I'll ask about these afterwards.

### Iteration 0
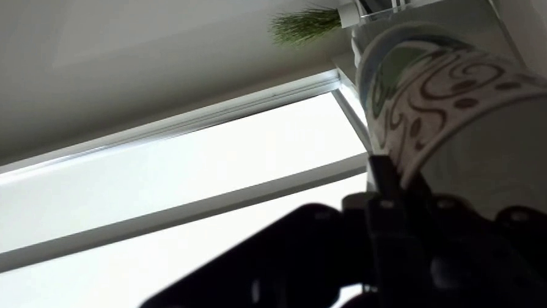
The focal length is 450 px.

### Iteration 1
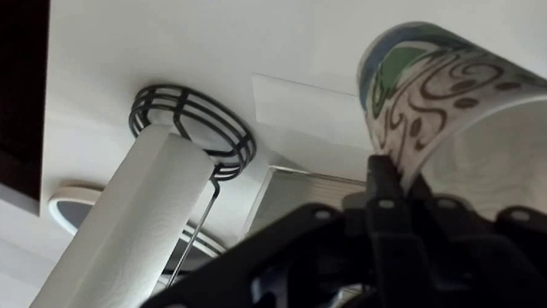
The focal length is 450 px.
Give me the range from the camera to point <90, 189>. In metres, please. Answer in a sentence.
Its depth is about 0.87 metres.
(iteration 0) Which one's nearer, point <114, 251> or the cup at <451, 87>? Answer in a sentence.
It looks like the cup at <451, 87> is nearer.
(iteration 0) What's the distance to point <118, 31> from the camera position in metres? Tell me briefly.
Maybe 1.85 metres.
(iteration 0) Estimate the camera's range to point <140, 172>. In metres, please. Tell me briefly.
Somewhere near 1.62 metres.
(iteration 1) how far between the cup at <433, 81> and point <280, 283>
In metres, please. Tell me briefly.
Looks like 0.09 metres.
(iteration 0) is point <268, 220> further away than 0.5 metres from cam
yes
